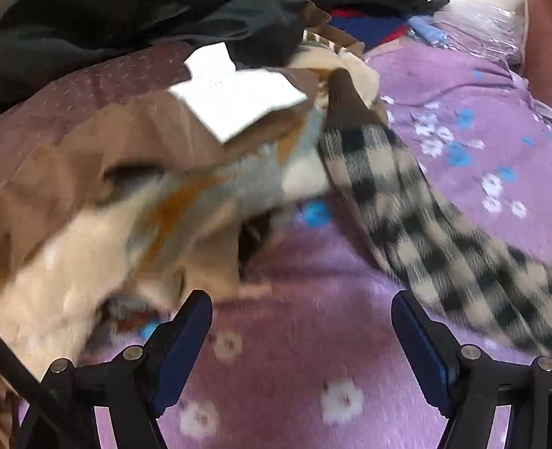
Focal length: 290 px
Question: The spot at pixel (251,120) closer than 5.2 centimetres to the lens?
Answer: no

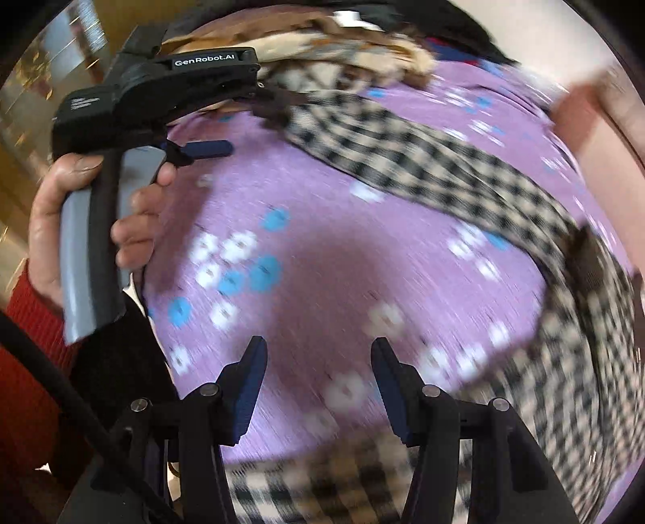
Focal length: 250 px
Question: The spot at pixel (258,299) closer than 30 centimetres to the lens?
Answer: yes

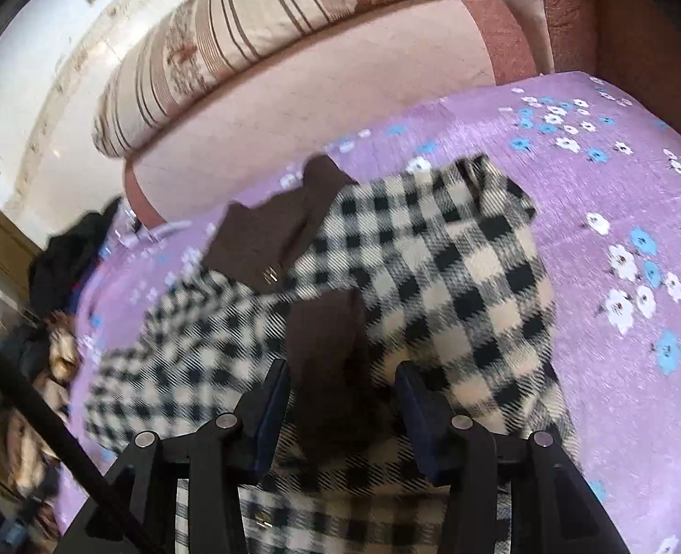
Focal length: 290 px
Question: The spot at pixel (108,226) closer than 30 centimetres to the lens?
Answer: no

